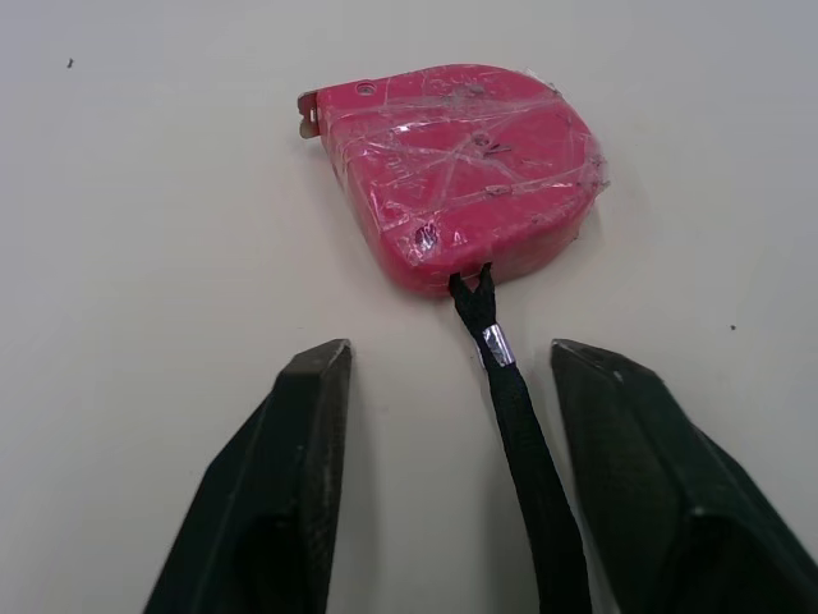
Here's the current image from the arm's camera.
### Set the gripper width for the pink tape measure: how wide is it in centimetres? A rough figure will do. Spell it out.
six centimetres

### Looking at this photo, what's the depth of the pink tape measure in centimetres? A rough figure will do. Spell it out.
ten centimetres

